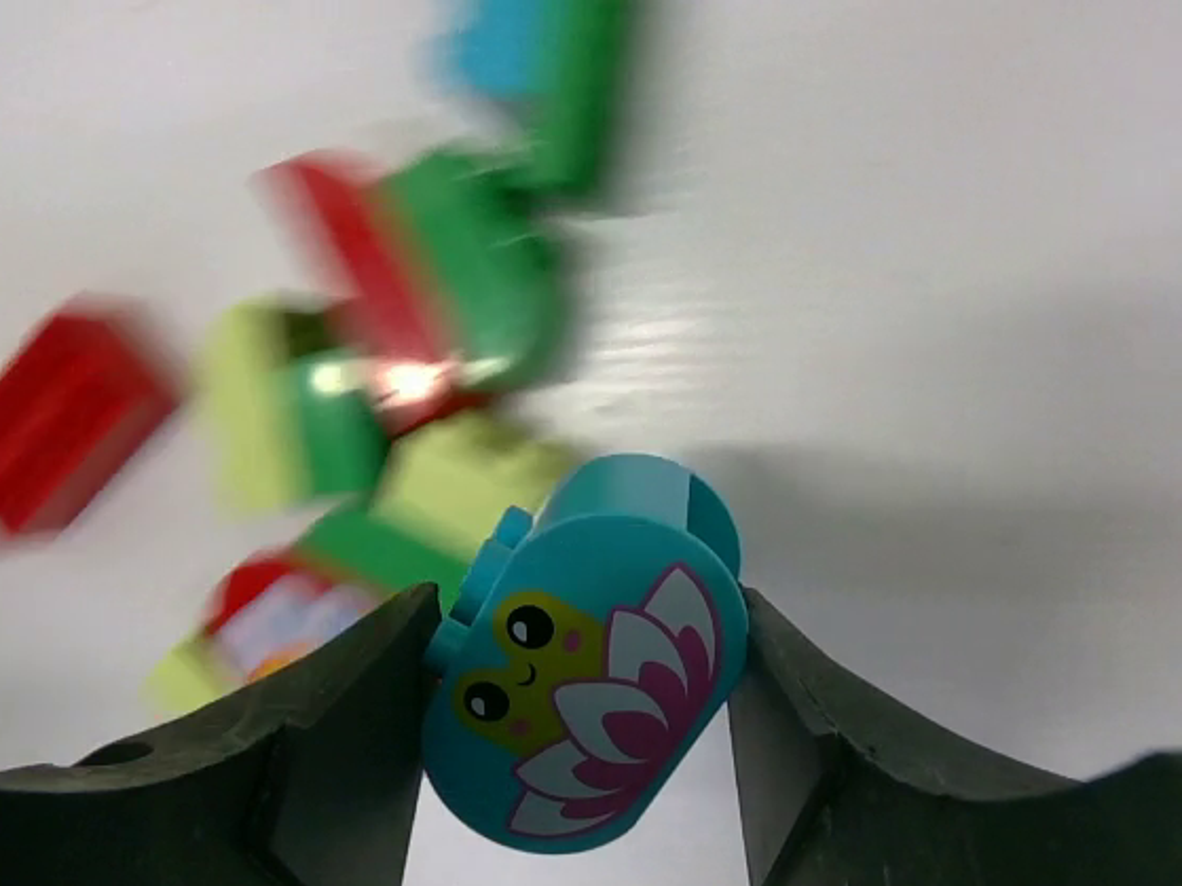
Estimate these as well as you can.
Starting at the camera, which would the arm touch after the shorter straight move, the teal-blue lego at column 586, row 650 or the red lego at column 83, row 392?
The teal-blue lego

Trimming the picture from its right side, which would disappear sooner: the teal-blue lego at column 586, row 650 or the red lego at column 83, row 392?
The teal-blue lego

In the camera image, which one lacks the other on its right side: the red lego at column 83, row 392 or the teal-blue lego at column 586, row 650?
The teal-blue lego

If the camera may only move in a straight line, which of the teal-blue lego at column 586, row 650 or the red lego at column 83, row 392 is the shorter trip to bump?
The teal-blue lego

